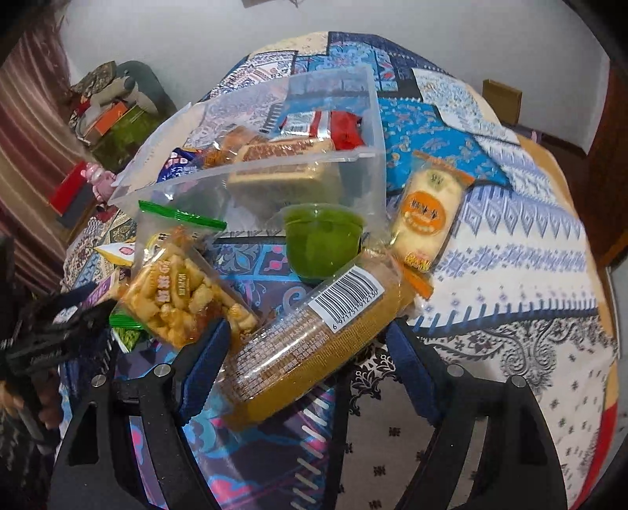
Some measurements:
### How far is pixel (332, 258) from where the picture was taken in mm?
137 mm

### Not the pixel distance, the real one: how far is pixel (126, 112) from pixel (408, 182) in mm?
1678 mm

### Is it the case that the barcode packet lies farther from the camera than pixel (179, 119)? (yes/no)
no

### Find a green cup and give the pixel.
(322, 243)

